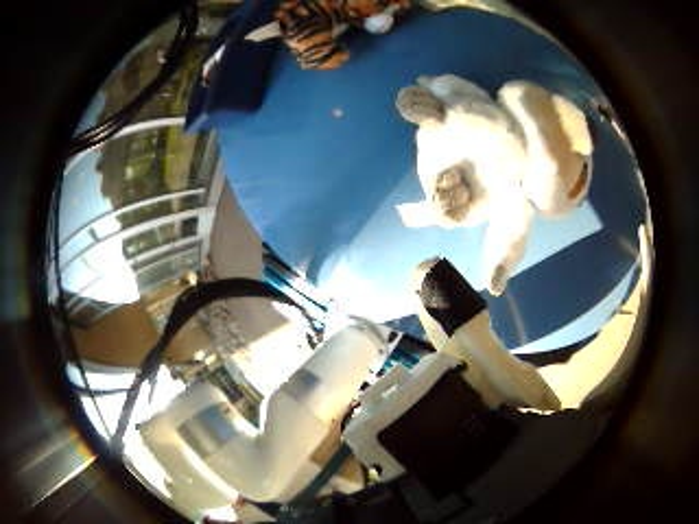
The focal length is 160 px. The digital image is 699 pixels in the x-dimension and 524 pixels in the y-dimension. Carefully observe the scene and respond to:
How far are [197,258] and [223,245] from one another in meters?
1.66

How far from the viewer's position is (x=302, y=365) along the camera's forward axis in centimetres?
20.9

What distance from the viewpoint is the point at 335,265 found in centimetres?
21.7

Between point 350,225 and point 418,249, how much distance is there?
0.254 feet

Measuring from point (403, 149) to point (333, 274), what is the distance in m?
0.17

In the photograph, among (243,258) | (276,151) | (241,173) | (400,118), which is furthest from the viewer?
(243,258)

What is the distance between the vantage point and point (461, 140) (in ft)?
0.20

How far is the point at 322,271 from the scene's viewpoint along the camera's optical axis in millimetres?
235

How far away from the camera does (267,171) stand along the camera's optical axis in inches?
9.04

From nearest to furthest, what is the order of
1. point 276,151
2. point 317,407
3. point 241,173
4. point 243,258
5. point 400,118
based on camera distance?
point 400,118 → point 317,407 → point 276,151 → point 241,173 → point 243,258

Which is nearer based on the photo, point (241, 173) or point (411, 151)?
point (411, 151)

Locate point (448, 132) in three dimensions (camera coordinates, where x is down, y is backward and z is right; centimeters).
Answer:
(-6.3, -6.2, 5.0)

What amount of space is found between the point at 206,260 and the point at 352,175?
480.2cm

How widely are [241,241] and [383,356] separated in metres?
2.28

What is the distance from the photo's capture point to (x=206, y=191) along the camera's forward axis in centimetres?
172.5

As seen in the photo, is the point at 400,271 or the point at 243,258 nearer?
the point at 400,271

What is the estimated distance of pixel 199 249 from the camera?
2.85 metres

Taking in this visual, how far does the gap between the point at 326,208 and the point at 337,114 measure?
4.30 inches

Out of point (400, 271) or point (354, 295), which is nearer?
point (400, 271)

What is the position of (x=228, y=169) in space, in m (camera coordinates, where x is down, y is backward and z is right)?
(-0.204, -0.301, -0.278)

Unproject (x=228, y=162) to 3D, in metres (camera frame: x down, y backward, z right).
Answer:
(-0.218, -0.295, -0.277)

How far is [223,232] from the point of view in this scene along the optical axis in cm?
224.2

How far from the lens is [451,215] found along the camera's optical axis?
0.239ft
